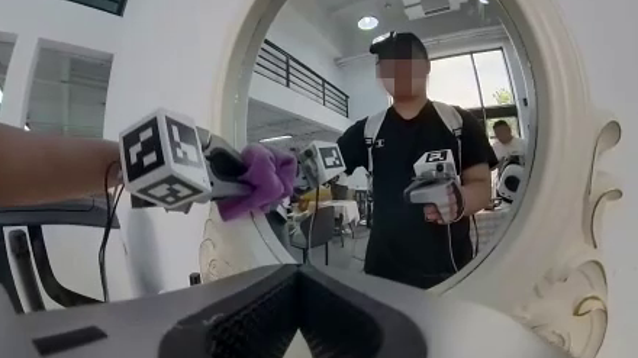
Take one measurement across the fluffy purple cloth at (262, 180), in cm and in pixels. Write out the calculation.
Real size ≈ 11.7 cm
Edge pixels: (246, 214), (278, 149)
Size in pixels = sqrt((278 - 246)^2 + (214 - 149)^2) = 72 px
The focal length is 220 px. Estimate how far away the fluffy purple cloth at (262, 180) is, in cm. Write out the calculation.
Distance from the camera = focal length * real size / size in pixels = 220 * 11.7 / 72 = 35.8 cm
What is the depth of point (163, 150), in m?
0.177
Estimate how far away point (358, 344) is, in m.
0.061
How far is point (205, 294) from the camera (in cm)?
7.1
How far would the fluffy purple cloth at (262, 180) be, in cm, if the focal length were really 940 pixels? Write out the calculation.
Distance from the camera = focal length * real size / size in pixels = 940 * 11.7 / 72 = 152.8 cm
